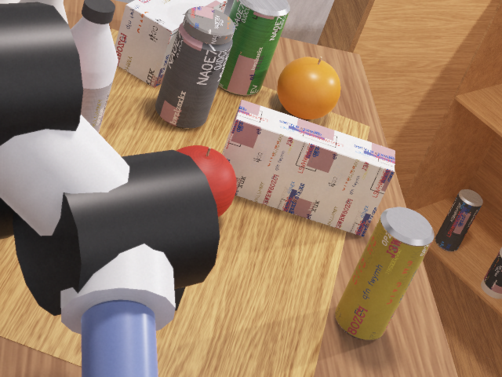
Answer this for the image: the box at (153, 35) closer to the camera than the can at (383, 272)? no
I want to know how far the spot at pixel (346, 304) is from the spot at pixel (404, 300). (Unit: m) Just the number. 0.104
Please determine how far apart the can at (383, 272) and the spot at pixel (351, 129) are. (Unit: m) Just the number. 0.381
Give the depth of the spot at pixel (392, 232) relative to the camera. (Unit: m) Just the number. 1.044
How much depth separates the spot at pixel (215, 258) from the spot at pixel (404, 300) in m? Just the number. 0.335
I'd like to know the distance between the spot at pixel (392, 232) and the box at (153, 35). (Unit: m) Just the number. 0.427
What depth does the camera see the spot at pixel (351, 129) at in m? Just the number. 1.414
